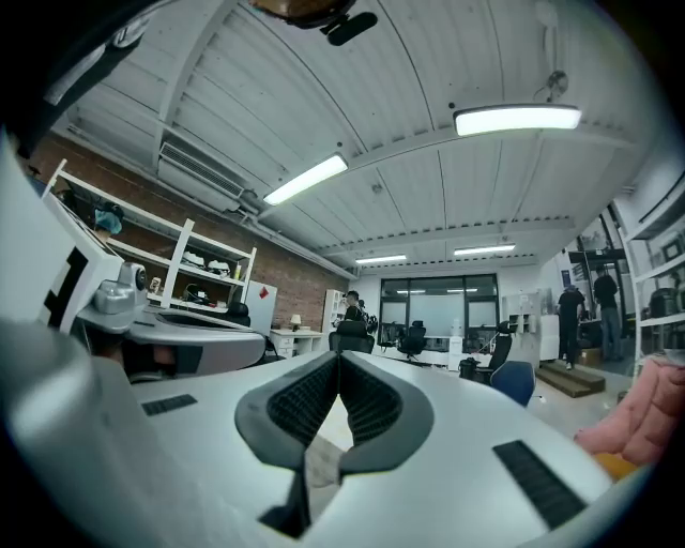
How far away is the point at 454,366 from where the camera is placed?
316.4 centimetres

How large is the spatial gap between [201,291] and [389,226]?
10.714 feet

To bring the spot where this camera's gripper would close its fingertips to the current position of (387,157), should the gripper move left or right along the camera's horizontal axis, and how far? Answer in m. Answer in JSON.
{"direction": "right", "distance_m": 0.466}

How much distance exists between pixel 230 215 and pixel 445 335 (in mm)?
5800

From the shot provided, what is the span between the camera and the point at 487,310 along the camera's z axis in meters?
3.45

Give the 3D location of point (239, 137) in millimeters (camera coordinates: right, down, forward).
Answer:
(-1205, -1606, 1398)

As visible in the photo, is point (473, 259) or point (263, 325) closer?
point (263, 325)

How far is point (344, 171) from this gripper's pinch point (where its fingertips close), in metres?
1.91

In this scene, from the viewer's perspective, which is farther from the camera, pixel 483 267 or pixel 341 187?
pixel 483 267

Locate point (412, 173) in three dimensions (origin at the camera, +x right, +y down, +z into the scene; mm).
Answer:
(906, -1241, 1755)

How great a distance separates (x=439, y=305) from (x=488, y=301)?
4.637ft

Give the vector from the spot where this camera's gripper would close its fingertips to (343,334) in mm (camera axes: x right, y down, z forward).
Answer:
(35, 666, 1694)

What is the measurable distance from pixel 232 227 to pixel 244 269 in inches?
37.49

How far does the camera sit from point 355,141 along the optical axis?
146.3 centimetres

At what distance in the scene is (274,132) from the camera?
1.38 metres

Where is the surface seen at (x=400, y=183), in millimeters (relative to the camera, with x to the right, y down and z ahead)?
(814, -1203, 1953)

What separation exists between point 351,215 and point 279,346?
8.992ft

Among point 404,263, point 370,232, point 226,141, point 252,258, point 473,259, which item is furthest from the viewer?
point 404,263

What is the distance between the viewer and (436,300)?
4.29 meters

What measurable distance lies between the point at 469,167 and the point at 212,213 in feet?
13.00

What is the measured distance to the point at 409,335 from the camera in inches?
152.37

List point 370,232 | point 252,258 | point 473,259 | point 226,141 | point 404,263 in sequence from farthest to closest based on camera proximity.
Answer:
point 404,263 > point 473,259 > point 370,232 > point 252,258 > point 226,141

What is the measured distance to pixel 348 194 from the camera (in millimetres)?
2314

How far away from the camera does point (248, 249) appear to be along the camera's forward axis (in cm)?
296.1

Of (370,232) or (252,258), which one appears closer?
(252,258)

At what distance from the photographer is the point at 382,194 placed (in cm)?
221.3

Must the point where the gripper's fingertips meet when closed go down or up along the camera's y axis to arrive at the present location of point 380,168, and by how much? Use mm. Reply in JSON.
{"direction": "up", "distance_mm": 1343}
